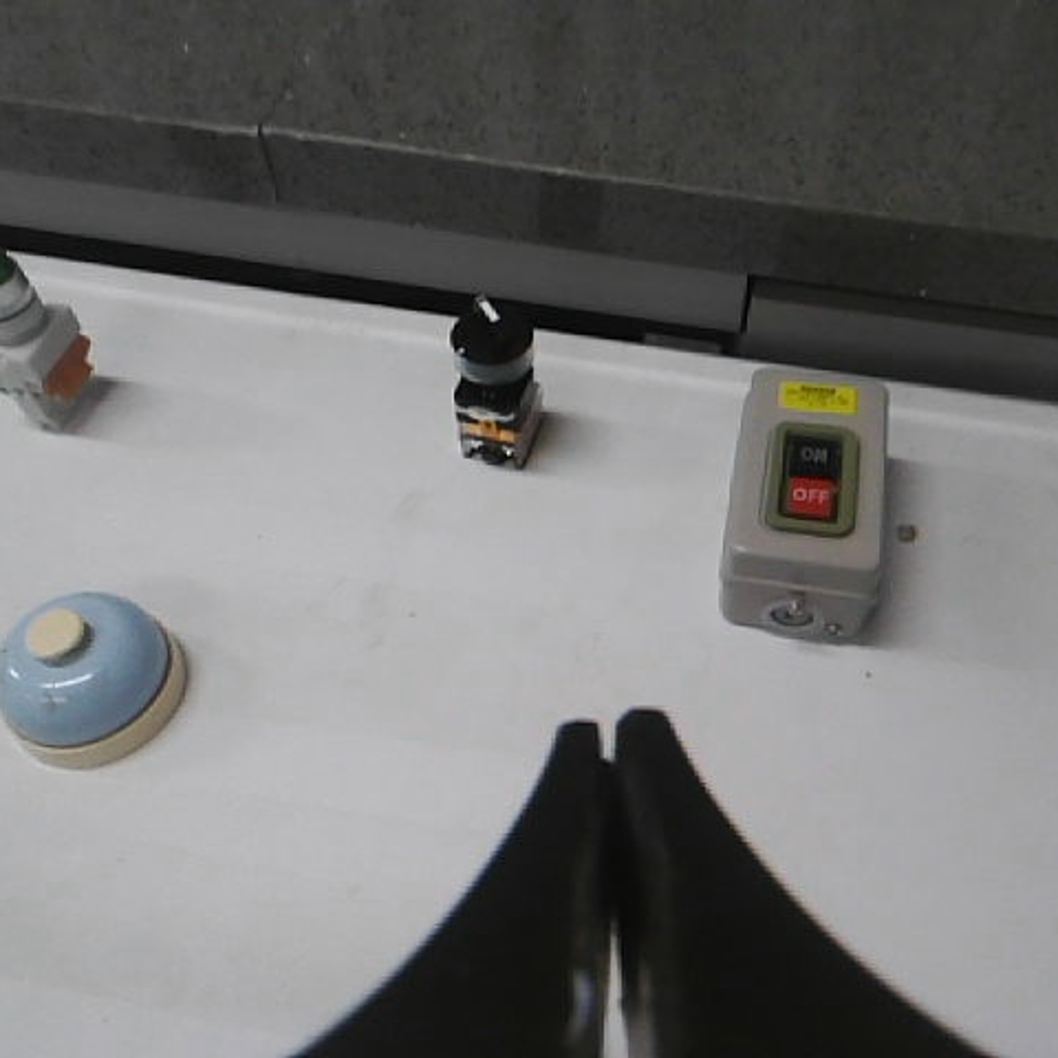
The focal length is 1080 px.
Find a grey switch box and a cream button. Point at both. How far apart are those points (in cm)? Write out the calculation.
Grey switch box: at (803, 534), depth ≈ 40.2 cm
Cream button: at (60, 629), depth ≈ 37.9 cm
Gap in the image plane ≈ 26.4 cm
Depth gap = 40.2 − 37.9 = 2.3 cm
Total distance = √(gap in the image plane² + depth gap²) = √(26.4² + 2.3²) = 26.5 cm
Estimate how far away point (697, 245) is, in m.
0.480
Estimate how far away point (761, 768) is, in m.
0.398
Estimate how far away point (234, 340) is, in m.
0.536
